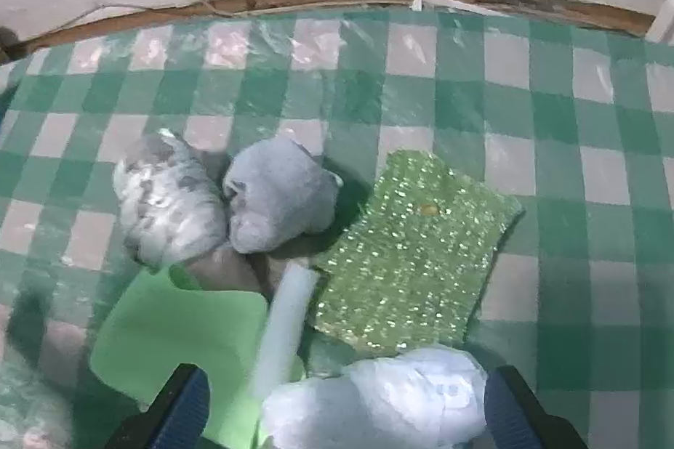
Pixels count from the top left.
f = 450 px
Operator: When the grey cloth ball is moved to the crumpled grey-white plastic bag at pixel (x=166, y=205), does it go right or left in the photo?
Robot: left
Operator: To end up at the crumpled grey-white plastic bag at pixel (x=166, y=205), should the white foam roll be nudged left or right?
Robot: left
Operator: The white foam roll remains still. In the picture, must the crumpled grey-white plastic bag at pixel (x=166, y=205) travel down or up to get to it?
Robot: down
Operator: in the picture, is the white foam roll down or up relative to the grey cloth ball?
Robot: down
